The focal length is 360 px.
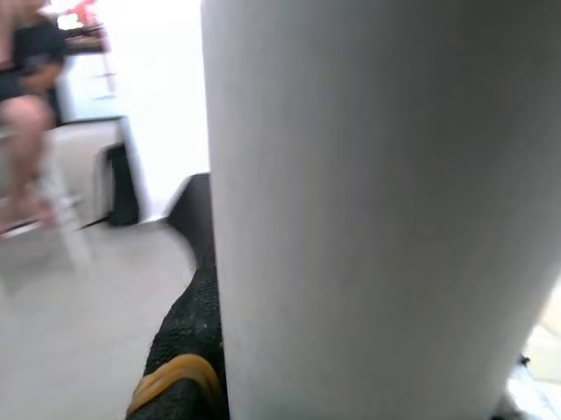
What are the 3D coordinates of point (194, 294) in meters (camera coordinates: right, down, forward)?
(-0.016, 0.018, 0.068)

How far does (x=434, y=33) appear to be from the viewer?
3.9 centimetres

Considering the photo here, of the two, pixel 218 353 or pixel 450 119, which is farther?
pixel 218 353

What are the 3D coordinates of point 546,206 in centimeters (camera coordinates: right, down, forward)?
(3.5, 0.0, 4.6)

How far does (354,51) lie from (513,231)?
3.2cm

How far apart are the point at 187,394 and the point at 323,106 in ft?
0.172

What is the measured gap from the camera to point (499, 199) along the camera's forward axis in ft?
0.148

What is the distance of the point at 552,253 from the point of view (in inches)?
2.00

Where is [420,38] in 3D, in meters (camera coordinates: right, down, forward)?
(0.016, -0.019, 0.039)

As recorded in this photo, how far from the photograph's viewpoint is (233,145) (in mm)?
53

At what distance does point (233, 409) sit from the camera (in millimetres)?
67

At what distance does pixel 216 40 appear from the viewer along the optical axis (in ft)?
0.162

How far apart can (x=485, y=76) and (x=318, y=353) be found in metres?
0.046

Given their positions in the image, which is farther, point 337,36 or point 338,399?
point 338,399

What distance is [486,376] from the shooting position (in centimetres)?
6.3

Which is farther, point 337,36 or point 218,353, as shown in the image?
point 218,353

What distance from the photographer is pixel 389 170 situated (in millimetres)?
44

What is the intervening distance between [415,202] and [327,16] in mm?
25

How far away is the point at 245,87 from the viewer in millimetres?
48
